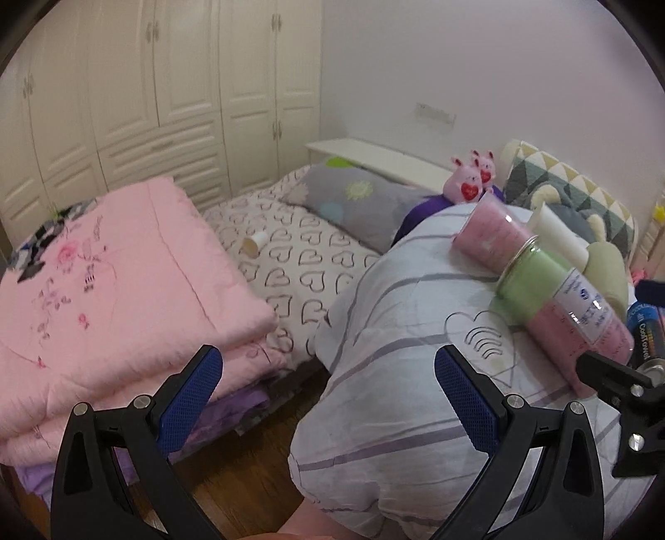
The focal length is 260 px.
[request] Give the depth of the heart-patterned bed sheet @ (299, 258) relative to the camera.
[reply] About 34.7 inches.
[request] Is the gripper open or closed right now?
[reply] The gripper is open, with its two fingers spread wide apart.
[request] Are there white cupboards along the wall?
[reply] Yes, there are white cupboards along the wall.
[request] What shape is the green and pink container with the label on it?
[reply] It is a cylinder.
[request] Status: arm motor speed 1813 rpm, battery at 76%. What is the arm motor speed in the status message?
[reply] The arm motor speed is 1813 rpm.
